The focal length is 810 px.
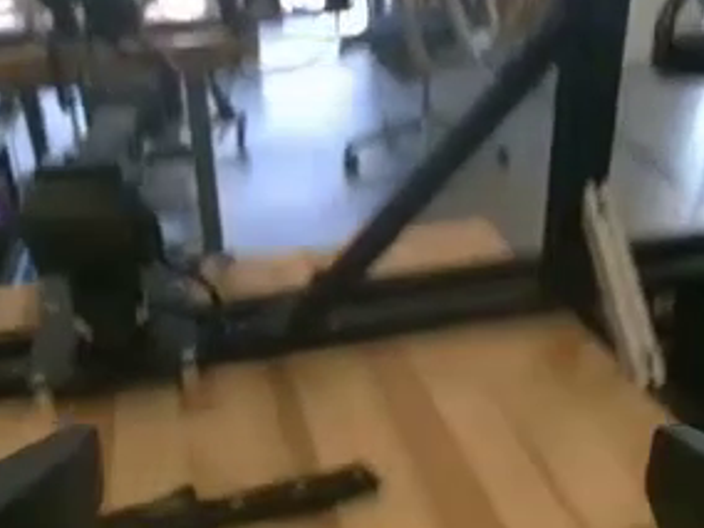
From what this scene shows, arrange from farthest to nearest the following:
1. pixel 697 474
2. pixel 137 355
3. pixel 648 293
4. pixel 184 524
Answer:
pixel 648 293, pixel 137 355, pixel 184 524, pixel 697 474

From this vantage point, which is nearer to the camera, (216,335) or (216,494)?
(216,494)

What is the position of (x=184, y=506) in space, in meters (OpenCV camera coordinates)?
(-0.097, 0.140, 0.450)

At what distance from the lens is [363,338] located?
62.6cm

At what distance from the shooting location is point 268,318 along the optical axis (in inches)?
24.59

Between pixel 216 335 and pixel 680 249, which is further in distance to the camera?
pixel 680 249

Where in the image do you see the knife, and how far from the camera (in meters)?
(241,504), 0.454 meters

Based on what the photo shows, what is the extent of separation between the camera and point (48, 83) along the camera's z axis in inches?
64.80

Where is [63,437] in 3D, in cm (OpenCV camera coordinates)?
(-3.6, 2.2, 9.7)

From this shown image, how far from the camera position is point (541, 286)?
0.656 meters

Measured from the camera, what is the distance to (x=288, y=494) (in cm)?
46.2

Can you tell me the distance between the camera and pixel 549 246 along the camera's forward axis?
633 millimetres

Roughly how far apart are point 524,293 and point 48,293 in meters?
0.394

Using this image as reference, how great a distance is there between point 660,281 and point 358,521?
1.168 feet

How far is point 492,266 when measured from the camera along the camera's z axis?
0.692 m

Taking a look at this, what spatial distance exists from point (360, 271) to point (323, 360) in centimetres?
7.3

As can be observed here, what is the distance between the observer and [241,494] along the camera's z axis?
46.1 centimetres

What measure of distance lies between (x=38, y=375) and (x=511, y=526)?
0.341 meters
